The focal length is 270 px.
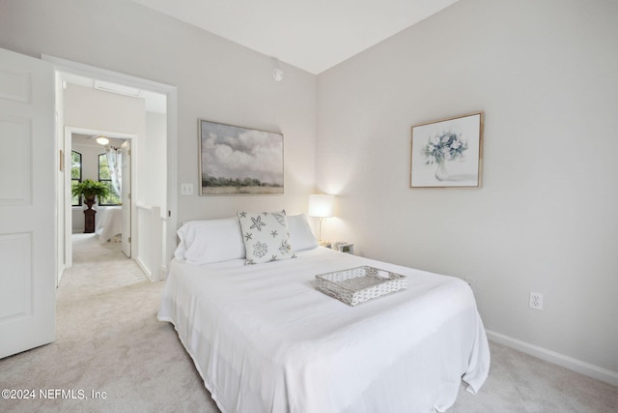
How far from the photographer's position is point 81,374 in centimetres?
169

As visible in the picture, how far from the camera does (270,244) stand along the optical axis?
2.33 meters

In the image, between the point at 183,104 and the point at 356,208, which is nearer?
the point at 183,104

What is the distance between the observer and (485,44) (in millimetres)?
2127

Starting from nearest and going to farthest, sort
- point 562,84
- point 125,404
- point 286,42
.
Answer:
point 125,404 → point 562,84 → point 286,42

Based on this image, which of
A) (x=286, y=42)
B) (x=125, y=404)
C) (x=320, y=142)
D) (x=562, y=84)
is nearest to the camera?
(x=125, y=404)

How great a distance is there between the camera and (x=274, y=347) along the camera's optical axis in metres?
1.04

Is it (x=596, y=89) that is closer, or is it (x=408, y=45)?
(x=596, y=89)

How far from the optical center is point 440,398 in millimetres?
1413

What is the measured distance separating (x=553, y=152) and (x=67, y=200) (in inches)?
218

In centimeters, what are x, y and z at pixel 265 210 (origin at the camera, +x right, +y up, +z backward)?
(-51, -5, -317)

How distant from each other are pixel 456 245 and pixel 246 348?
195 cm

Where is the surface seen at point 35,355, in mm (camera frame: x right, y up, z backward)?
(-1876, -1019, -1865)

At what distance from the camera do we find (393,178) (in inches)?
110

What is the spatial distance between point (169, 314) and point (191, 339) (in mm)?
659

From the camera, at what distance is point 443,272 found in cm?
242

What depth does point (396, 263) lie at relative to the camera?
9.12 feet

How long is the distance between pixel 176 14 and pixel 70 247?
11.7 feet

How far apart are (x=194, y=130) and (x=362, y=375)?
8.22 feet

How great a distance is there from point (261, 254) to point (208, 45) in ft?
6.97

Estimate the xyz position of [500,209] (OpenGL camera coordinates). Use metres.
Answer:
(1.46, -0.02, -2.07)

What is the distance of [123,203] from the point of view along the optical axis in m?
4.95

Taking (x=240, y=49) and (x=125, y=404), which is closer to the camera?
(x=125, y=404)
